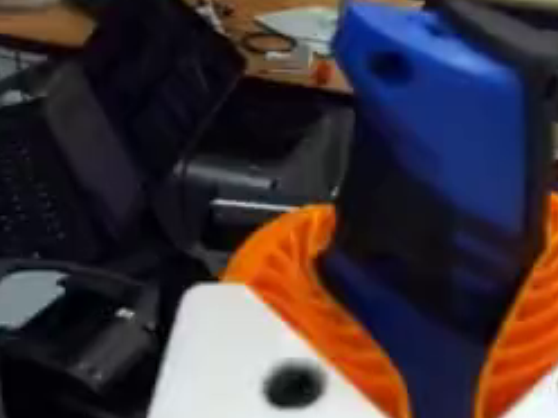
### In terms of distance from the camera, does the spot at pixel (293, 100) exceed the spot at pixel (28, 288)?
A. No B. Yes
B. Yes

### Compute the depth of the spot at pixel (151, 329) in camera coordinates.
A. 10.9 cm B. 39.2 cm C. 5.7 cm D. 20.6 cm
B. 39.2 cm

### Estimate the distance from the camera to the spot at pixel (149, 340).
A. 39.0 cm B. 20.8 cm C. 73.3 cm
A. 39.0 cm

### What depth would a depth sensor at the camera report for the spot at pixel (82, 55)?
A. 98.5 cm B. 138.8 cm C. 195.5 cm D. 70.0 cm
A. 98.5 cm

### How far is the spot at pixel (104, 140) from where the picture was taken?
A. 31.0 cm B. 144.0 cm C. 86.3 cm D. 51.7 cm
C. 86.3 cm

